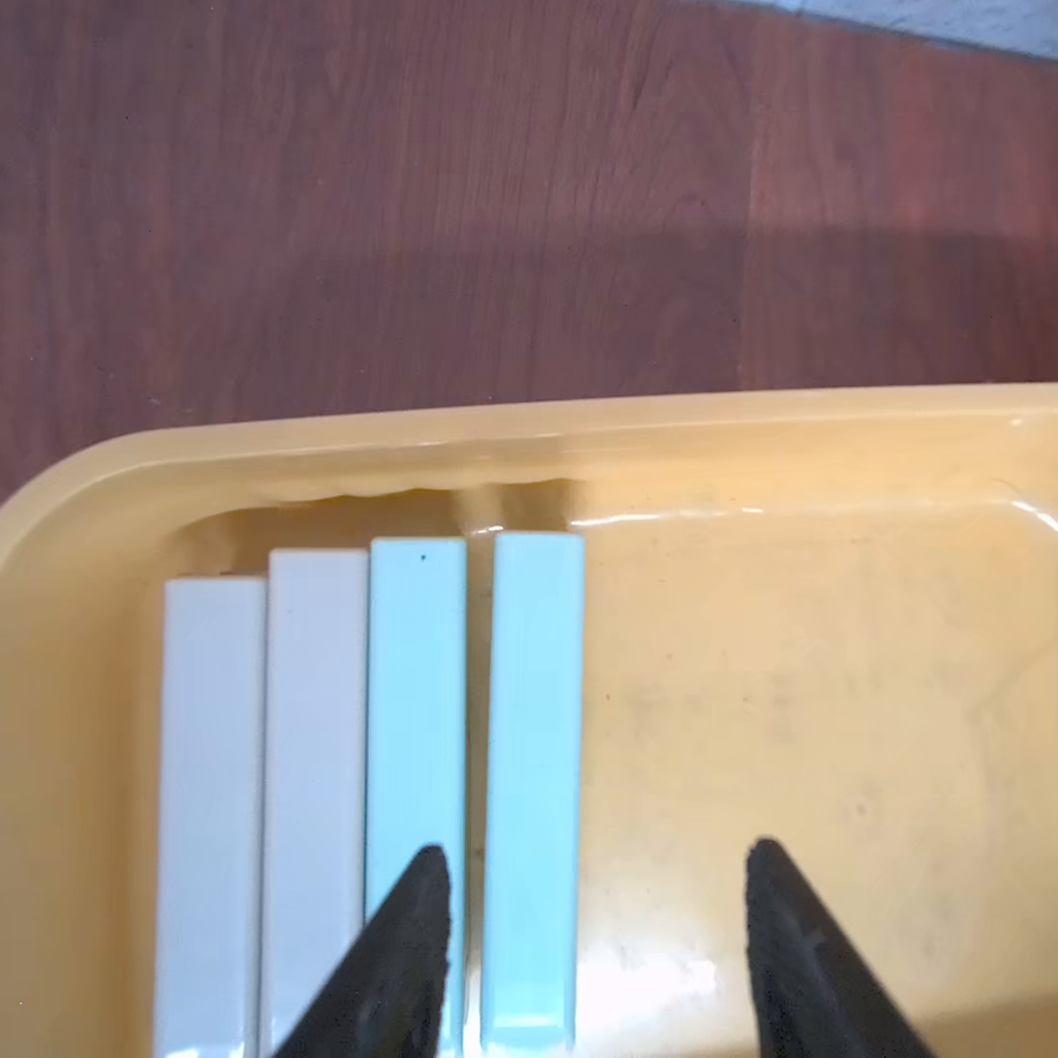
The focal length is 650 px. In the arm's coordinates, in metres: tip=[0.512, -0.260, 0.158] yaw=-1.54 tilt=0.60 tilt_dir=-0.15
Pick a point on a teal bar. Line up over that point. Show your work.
Teal bar: pixel (538, 611)
Going straight down, the gripper lands at: (573, 714)
Gap right in the image ≈ -0.010 m
Gap up in the image ≈ 0.026 m
Image right, in the arm's axes = (cos(yaw), sin(yaw)) = (cos(-1.54), sin(-1.54)) = (0.031, -1.000)
Image up, in the arm's axes = (-sin(yaw), cos(yaw)) = (1.000, 0.031)
Move = gap right × image right + gap up × image up = -0.010 × (0.031, -1.000) + 0.026 × (1.000, 0.031) = (0.026, 0.011) m
Target = tip + move = (0.512, -0.260) + (0.026, 0.011) = (0.538, -0.249) m
Distance to move = √(0.026² + 0.011²) = 0.028 m
Lined up already (within 0.02 m)? 0.028 ≥ 0.02, so no
